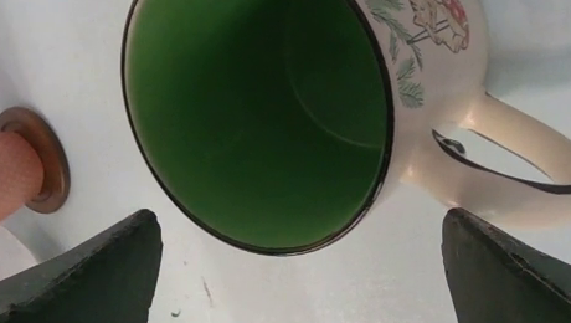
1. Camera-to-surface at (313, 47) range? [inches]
10.1
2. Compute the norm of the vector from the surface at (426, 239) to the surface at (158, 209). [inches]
7.6
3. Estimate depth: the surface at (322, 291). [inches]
12.6
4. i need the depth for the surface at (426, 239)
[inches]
10.6
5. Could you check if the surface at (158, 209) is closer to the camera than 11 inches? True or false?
False.
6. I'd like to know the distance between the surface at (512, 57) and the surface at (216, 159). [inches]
5.1
